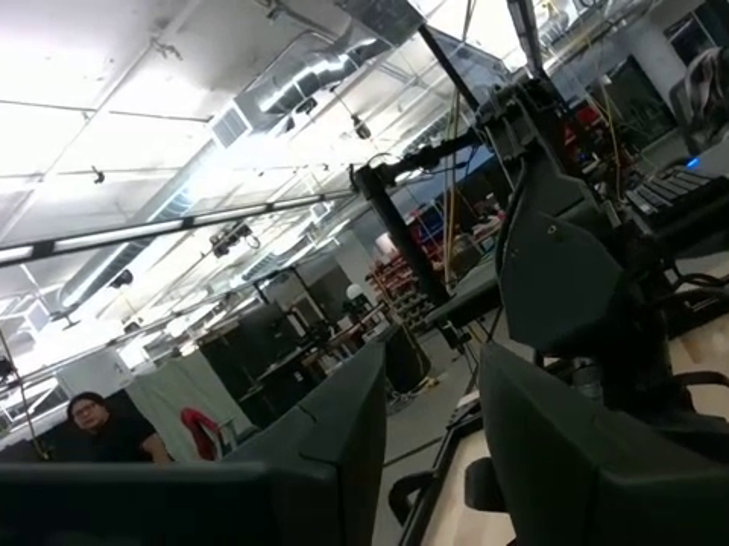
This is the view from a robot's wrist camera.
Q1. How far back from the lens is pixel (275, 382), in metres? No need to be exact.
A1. From where the picture was taken, pixel (275, 382) is about 4.62m away.

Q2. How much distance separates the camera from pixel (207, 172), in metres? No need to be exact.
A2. Pixel (207, 172) is at a depth of 4.58m.

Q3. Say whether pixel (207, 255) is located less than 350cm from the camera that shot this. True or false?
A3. false

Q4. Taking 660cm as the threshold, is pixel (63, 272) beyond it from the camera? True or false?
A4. false

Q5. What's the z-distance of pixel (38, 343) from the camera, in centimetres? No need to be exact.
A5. From where the picture was taken, pixel (38, 343) is about 471cm away.

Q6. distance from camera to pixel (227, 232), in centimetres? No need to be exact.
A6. The camera sees pixel (227, 232) at a depth of 520cm.

